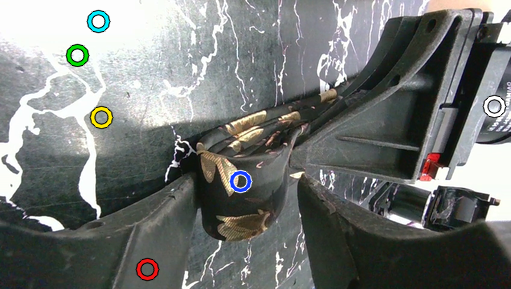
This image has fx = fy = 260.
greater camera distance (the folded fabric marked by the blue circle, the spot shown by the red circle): the folded fabric marked by the blue circle
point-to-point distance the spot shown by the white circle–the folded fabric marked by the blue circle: 15.6 centimeters
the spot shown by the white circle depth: 15.1 centimeters
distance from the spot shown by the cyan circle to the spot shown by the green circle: 1.6 centimeters
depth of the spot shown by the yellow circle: 10.9 centimeters
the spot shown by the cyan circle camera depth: 10.0 centimeters
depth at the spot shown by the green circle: 9.8 centimeters
